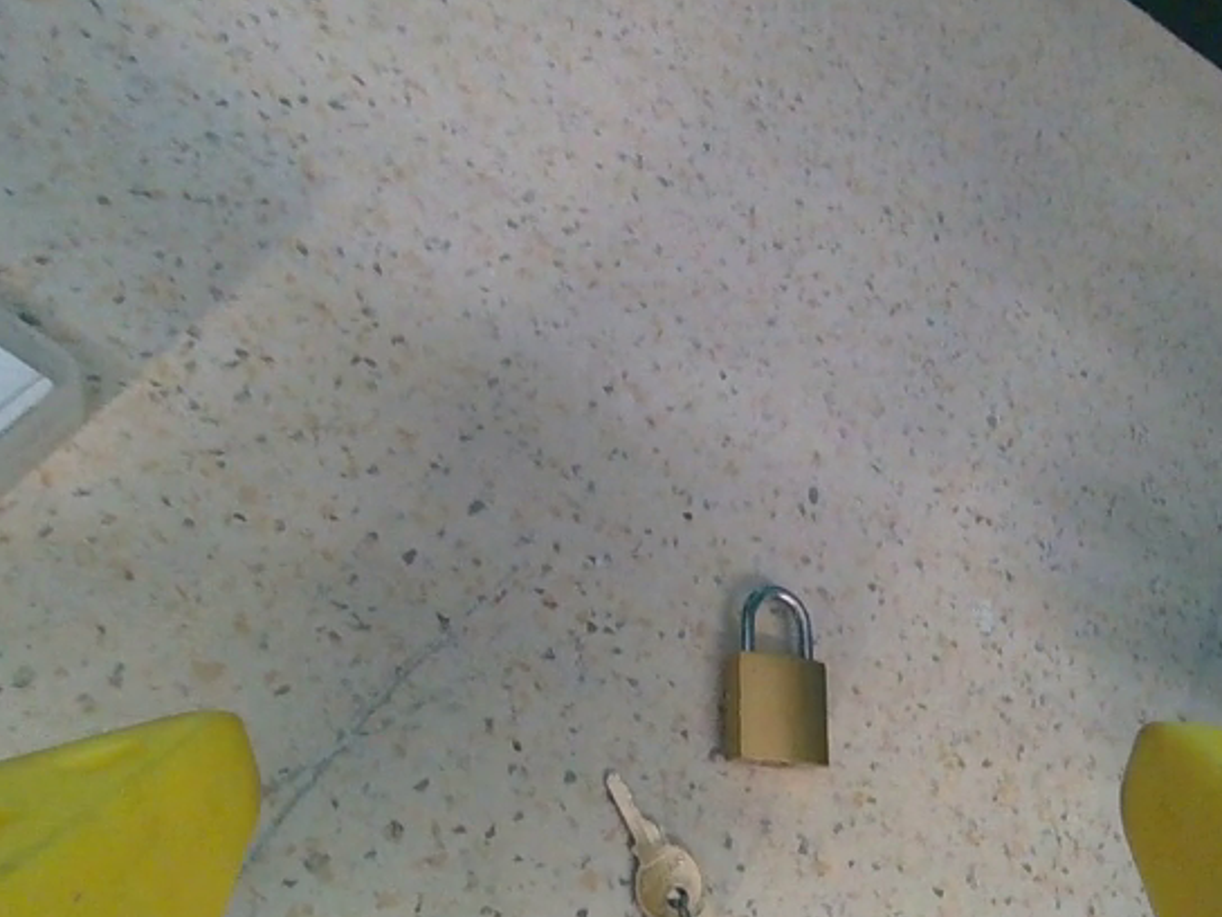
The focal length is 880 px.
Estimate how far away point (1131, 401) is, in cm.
33.4
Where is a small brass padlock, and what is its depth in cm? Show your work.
Location: (776, 693)
Edge pixels: (776, 587), (776, 763)
Span in pixels = 763 − 587 = 176 px
Real span ≈ 4.4 cm
Distance from the camera = focal length × real span ÷ span in pixels = 880 × 4.4 ÷ 176 = 22.0 cm
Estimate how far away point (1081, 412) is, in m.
0.316
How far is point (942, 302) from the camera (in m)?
0.306
